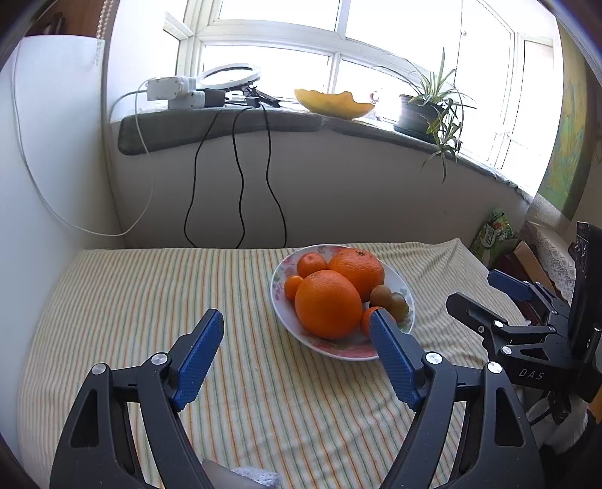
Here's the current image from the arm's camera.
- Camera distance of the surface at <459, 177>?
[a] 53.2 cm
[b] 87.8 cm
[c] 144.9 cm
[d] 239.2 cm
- [a]
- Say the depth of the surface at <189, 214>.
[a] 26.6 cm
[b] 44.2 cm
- [b]
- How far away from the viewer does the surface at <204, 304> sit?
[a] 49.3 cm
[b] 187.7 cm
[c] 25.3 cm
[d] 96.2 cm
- [c]
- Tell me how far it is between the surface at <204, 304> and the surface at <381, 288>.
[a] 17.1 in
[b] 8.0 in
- [b]
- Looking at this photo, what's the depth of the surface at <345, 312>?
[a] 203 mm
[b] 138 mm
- [a]
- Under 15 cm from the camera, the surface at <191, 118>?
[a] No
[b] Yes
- [a]
